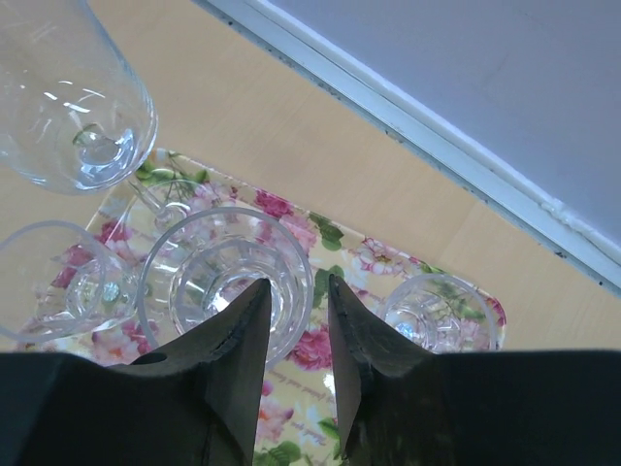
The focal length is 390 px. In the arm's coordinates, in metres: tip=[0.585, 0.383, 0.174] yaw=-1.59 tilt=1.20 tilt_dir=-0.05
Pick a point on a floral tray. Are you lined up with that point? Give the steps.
Floral tray: at (296, 429)
Where the gripper would land, going straight down: (293, 321)
Error right in the image ≈ 0.003 m
Error up in the image ≈ -0.070 m
Image right, in the arm's axes = (cos(yaw), sin(yaw)) = (cos(-1.59), sin(-1.59)) = (-0.019, -1.000)
Image up, in the arm's axes = (-sin(yaw), cos(yaw)) = (1.000, -0.019)
Move = error right · image right + error up · image up = 0.003 · (-0.019, -1.000) + (-0.070) · (1.000, -0.019) = (-0.070, -0.002) m
New position = tip + move = (0.585, 0.383) + (-0.070, -0.002) = (0.515, 0.381) m
Length of the move = √((-0.070)² + (-0.002)²) = 0.070 m
Lined up (within 0.02 m)? 0.070 ≥ 0.02, so no
